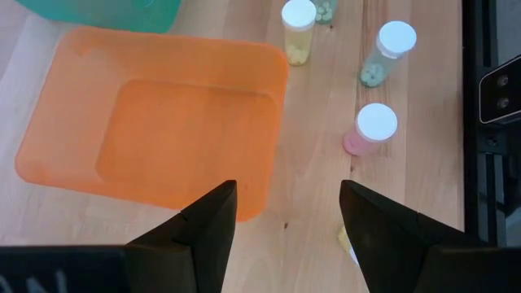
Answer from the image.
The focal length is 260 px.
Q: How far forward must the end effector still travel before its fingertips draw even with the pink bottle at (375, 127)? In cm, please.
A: In the gripper's forward direction, the gap from the tips to the pink bottle at (375, 127) measures 7.6 cm.
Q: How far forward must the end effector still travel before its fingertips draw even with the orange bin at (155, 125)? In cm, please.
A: In the gripper's forward direction, the gap from the tips to the orange bin at (155, 125) measures 15.5 cm.
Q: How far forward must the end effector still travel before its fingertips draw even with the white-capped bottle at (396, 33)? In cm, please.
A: In the gripper's forward direction, the gap from the tips to the white-capped bottle at (396, 33) measures 11.3 cm.
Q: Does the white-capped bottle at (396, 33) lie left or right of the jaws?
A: For alignment with the white-capped bottle at (396, 33), the direction of travel is right.
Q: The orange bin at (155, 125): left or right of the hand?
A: In the photo, the orange bin at (155, 125) is found to the left of the gripper.
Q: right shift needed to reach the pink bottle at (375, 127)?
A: Yes
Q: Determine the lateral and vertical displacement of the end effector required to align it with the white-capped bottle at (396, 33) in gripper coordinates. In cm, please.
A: To line the gripper up with the white-capped bottle at (396, 33) in its own frame, it should move 8.8 cm right and 7.0 cm up.
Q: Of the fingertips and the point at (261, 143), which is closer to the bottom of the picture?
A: The fingertips are closer to the bottom edge than the point at (261, 143).
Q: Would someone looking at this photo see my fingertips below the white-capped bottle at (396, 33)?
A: Yes.
